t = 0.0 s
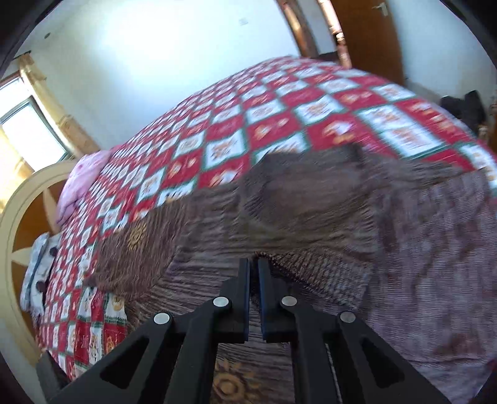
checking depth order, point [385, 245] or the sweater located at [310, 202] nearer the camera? Point [385, 245] is closest.
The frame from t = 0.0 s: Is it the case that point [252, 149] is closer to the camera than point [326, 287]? no
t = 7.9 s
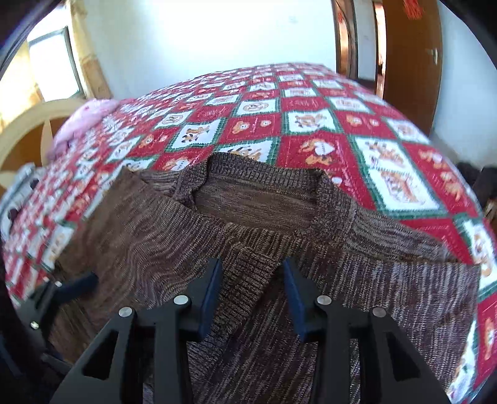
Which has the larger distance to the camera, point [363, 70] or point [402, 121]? Point [363, 70], by depth.
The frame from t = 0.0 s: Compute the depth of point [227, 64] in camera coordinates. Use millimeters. Roughly 1534 millimetres from the viewpoint.
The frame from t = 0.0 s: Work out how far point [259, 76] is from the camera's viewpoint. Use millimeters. Roughly 608 millimetres.
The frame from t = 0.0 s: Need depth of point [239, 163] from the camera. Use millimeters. Looks like 281 millimetres.
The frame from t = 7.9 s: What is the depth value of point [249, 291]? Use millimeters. The camera is 108 millimetres from point [249, 291].
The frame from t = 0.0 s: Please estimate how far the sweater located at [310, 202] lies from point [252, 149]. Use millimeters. Roughly 157 millimetres in a straight line.
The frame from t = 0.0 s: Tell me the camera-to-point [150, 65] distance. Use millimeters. About 1328 millimetres.
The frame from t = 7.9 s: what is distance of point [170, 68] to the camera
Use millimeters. 1465 millimetres from the camera.
